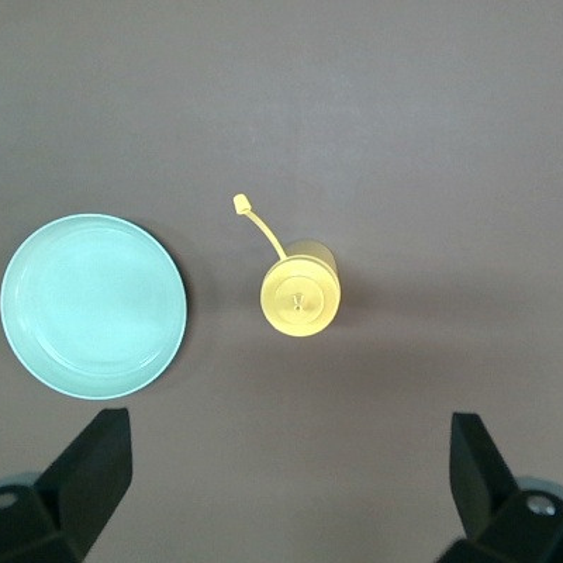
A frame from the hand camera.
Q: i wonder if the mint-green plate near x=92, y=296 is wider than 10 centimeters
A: yes
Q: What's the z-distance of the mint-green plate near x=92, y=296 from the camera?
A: approximately 58.5 centimeters
